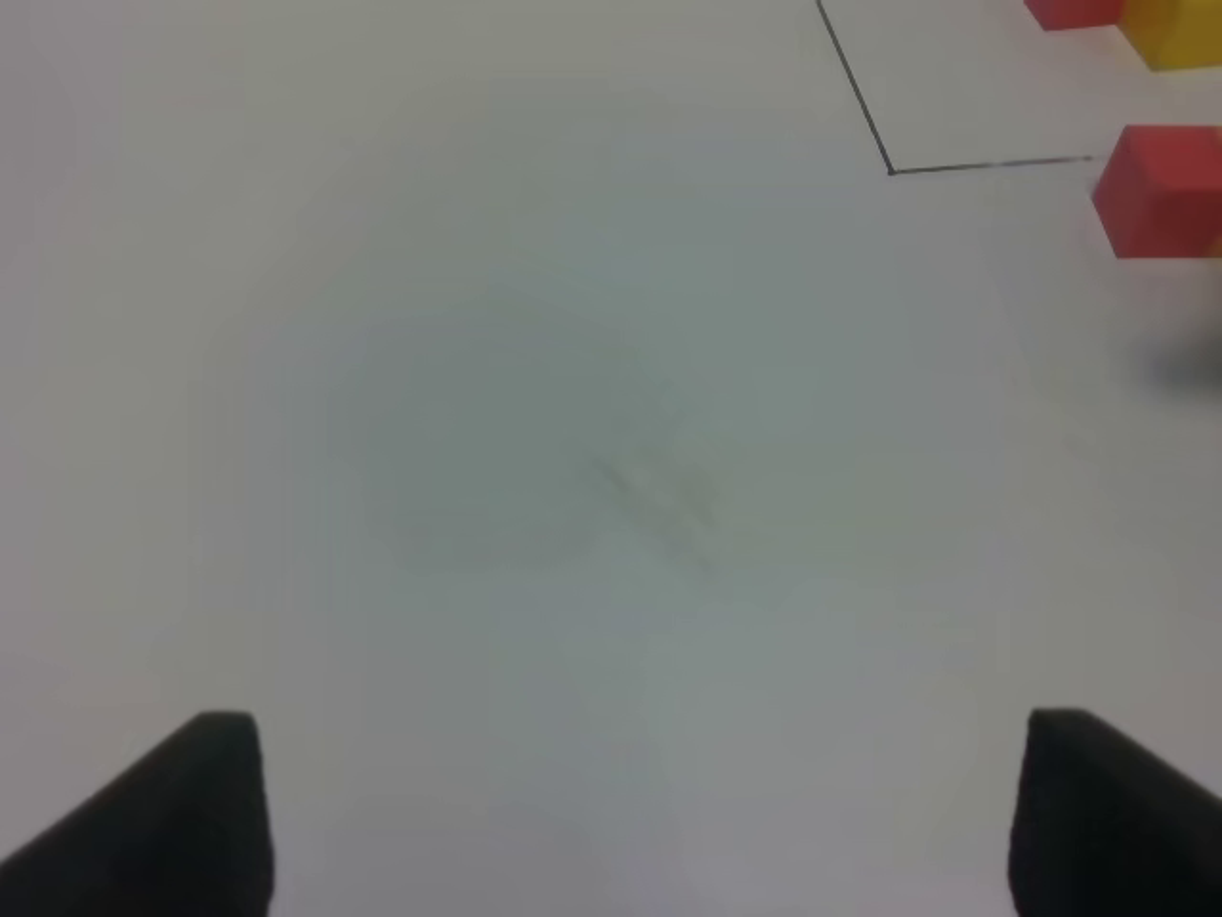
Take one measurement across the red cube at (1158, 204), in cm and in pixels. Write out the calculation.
Physical span ≈ 5.6 cm
Opposite edges: (1158, 127), (1158, 256)
Span in pixels = 256 - 127 = 129 px
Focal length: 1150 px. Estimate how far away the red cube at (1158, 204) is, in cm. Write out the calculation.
Distance from the camera = focal length · physical span / span in pixels = 1150 · 5.6 / 129 = 49.9 cm
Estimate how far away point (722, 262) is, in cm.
49.4
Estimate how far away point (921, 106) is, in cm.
56.8
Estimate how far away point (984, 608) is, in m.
0.406
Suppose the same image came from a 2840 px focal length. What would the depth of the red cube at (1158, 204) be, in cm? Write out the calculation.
Distance from the camera = focal length · physical span / span in pixels = 2840 · 5.6 / 129 = 123.3 cm
